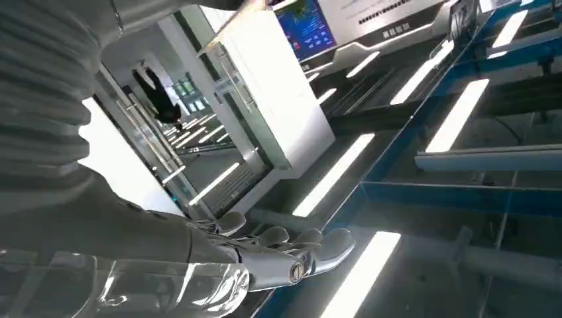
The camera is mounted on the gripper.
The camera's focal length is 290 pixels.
Estimate the distance between the camera and point (539, 93).
[a] 0.89 metres
[b] 1.54 metres
[c] 2.66 metres
c
How much distance separates the camera from point (354, 193)?
[a] 0.82 metres
[b] 4.30 metres
[c] 2.47 metres
[d] 1.42 metres
c
If I'm looking through this camera, how far away is point (201, 203)?
[a] 2.34 metres
[b] 3.34 metres
b
Say which is more distant from the camera: point (547, 271) or point (278, 80).
[a] point (547, 271)
[b] point (278, 80)
b
